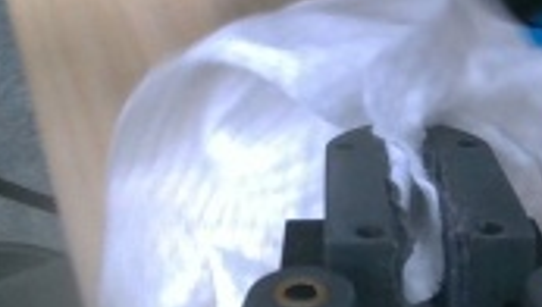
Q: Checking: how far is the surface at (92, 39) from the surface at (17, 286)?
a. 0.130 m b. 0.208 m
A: a
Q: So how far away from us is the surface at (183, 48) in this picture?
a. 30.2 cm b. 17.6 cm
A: b
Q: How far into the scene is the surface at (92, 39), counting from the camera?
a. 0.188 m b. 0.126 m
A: a
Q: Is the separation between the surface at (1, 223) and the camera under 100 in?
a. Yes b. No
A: a
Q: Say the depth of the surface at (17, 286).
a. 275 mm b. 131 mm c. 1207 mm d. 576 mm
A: a
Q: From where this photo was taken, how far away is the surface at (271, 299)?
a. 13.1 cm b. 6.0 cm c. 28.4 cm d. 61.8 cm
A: b
